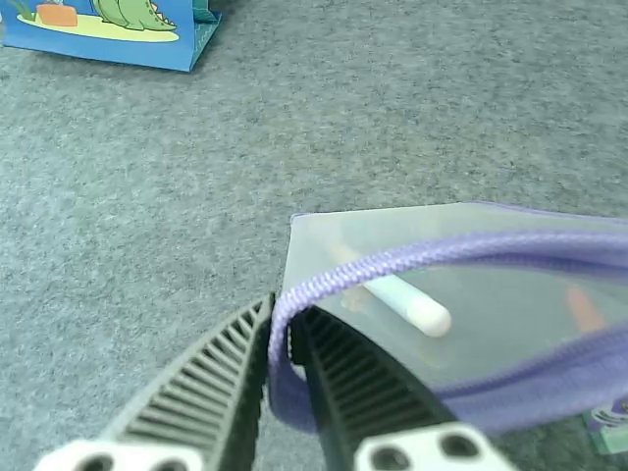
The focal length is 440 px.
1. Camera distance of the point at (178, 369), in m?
0.101
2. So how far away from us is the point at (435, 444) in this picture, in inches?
2.9
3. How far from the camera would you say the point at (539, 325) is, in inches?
9.8
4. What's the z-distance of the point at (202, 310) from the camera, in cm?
29.6
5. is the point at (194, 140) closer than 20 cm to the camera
No
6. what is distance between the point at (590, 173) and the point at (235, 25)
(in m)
0.332
